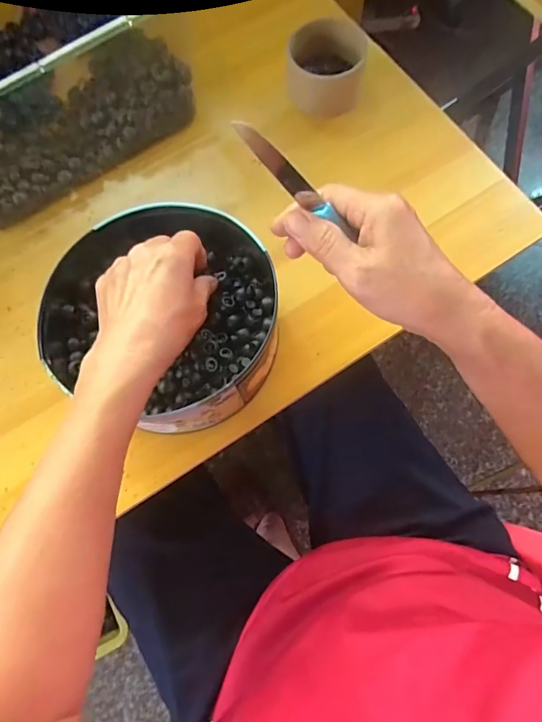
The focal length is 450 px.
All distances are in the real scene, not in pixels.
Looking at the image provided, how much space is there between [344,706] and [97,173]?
0.504 meters

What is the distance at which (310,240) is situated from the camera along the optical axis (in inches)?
11.16

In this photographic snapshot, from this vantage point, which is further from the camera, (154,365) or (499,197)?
(499,197)

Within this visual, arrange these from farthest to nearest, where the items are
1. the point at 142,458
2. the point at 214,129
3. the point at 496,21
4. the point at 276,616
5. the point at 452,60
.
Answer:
the point at 452,60, the point at 496,21, the point at 214,129, the point at 142,458, the point at 276,616

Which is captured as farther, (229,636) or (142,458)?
(229,636)

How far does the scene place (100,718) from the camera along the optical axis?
789 mm

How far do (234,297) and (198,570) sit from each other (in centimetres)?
28.3

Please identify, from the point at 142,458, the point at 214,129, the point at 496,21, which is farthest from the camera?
the point at 496,21

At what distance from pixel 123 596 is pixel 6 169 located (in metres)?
0.462

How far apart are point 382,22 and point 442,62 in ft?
0.661

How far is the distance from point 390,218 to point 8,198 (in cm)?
38.1

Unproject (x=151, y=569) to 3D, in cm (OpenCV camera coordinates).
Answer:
(-12.2, 21.2, 45.5)

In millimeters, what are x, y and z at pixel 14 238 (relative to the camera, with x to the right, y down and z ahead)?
(-265, -127, 462)

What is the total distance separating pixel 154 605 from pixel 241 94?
22.03 inches

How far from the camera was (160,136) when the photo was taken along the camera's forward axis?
1.570 feet

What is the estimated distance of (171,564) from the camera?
1.485ft

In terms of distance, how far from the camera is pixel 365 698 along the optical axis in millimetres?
221

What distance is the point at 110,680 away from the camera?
80.6cm

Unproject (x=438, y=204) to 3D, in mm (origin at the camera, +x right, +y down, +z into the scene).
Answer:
(177, -165, 471)

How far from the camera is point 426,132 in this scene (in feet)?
1.567

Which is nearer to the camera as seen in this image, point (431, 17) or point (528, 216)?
point (528, 216)

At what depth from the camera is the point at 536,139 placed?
3.767 feet

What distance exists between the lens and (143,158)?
0.485 metres
